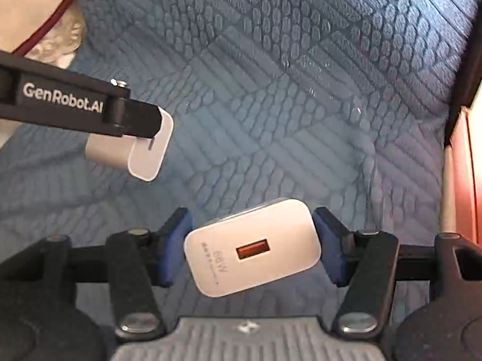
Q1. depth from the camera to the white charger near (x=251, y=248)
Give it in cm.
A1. 11.8

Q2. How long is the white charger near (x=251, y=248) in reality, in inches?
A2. 1.7

